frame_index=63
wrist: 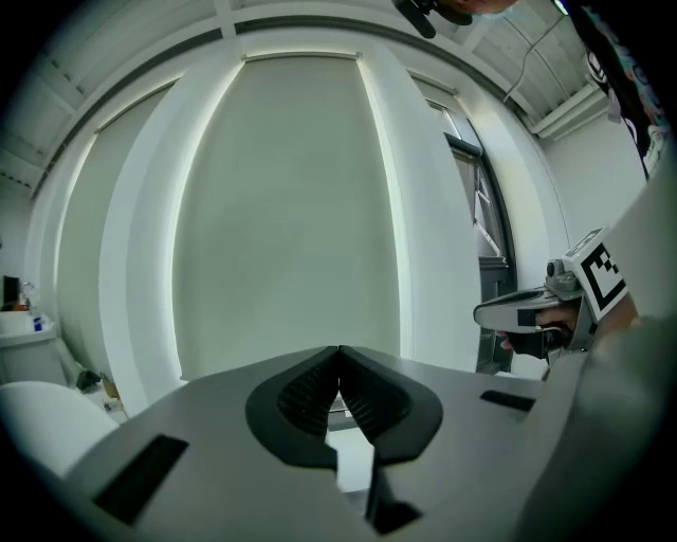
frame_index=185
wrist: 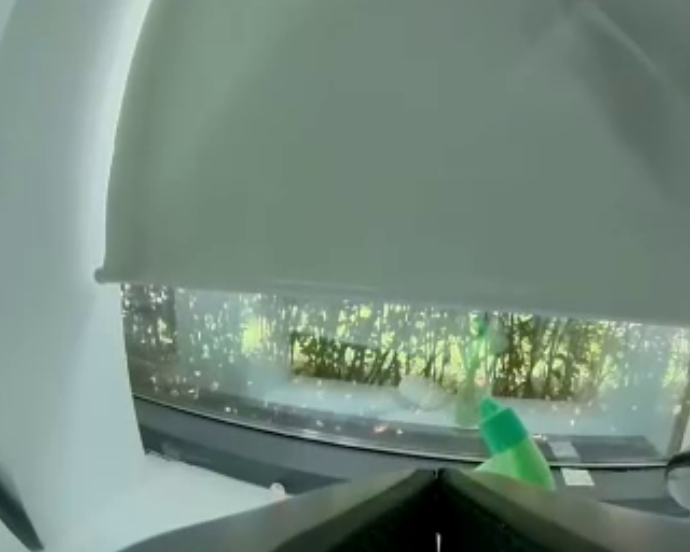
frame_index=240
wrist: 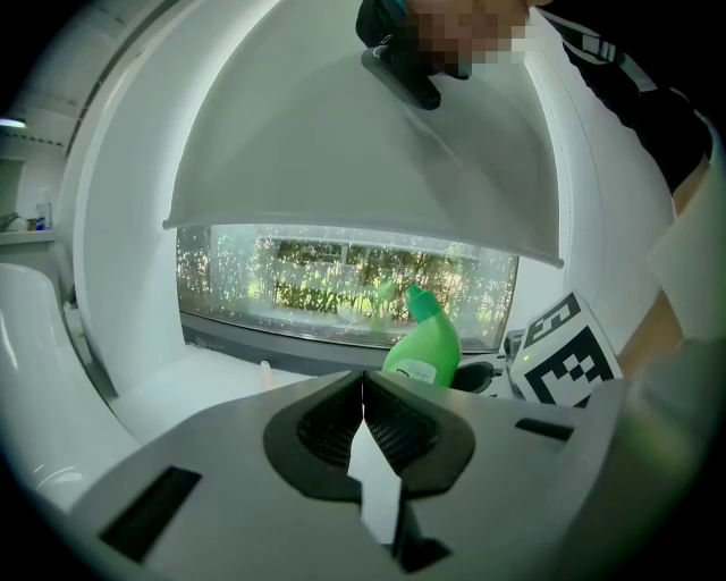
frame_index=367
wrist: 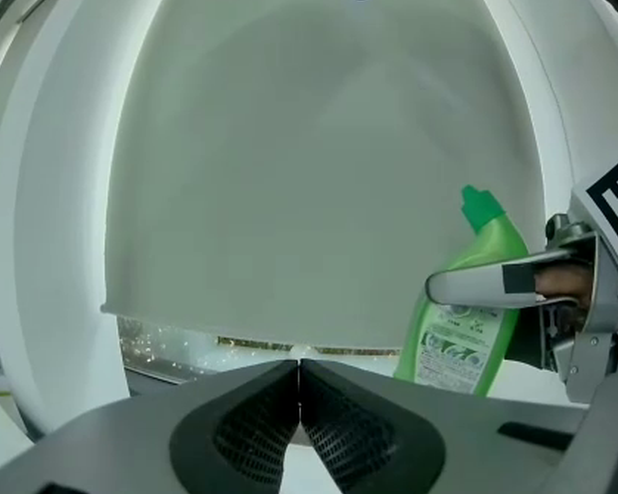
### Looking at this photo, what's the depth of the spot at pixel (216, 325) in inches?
12.9 inches

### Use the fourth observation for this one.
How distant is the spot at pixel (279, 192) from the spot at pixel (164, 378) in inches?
26.0 inches

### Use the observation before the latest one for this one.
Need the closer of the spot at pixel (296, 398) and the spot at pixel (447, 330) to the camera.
the spot at pixel (296, 398)

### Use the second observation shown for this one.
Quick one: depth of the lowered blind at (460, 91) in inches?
10.1 inches

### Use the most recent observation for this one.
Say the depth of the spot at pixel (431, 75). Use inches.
11.9 inches

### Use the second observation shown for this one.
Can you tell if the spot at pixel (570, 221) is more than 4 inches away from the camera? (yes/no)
yes

